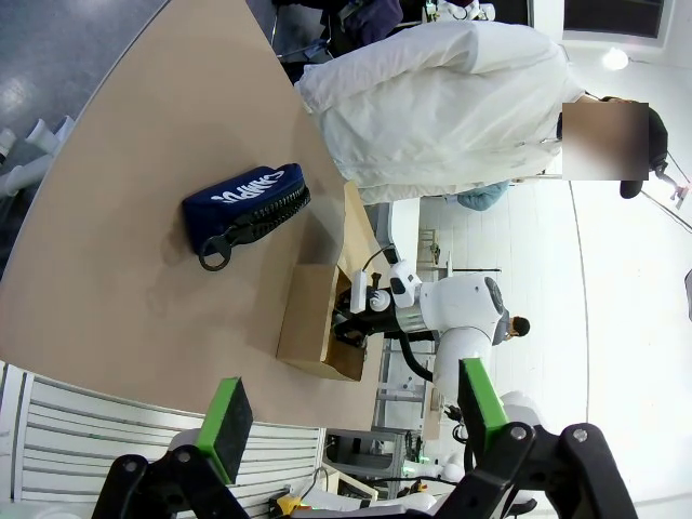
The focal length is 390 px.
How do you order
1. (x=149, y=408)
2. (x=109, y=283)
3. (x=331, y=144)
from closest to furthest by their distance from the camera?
(x=109, y=283)
(x=149, y=408)
(x=331, y=144)

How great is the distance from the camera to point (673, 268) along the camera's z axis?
11.927 ft

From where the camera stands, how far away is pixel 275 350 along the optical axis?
0.67 metres

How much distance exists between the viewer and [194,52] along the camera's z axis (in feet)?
1.44

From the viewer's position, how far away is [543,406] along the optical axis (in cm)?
373.2

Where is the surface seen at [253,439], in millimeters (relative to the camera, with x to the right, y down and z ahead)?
(-216, 401, 825)

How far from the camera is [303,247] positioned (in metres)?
0.77

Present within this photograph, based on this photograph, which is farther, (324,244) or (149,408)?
(324,244)

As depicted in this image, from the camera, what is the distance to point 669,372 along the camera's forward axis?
3236 mm

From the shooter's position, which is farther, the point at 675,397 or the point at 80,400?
the point at 675,397

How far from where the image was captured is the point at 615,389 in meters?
3.46

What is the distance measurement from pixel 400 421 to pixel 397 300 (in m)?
3.63

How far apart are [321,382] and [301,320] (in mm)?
241

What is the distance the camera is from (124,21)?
1.16 m

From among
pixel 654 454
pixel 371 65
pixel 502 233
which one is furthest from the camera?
pixel 502 233

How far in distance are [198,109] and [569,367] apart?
4462mm

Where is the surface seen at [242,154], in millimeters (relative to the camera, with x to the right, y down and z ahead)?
(-159, -169, 564)

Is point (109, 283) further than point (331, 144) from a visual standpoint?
No

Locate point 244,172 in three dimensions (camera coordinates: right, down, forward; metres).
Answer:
(-0.156, -0.141, 0.571)

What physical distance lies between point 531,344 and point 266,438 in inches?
154.95

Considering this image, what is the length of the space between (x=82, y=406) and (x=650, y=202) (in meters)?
5.77

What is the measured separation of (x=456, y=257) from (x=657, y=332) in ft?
8.89

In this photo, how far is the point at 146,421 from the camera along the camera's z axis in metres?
0.53
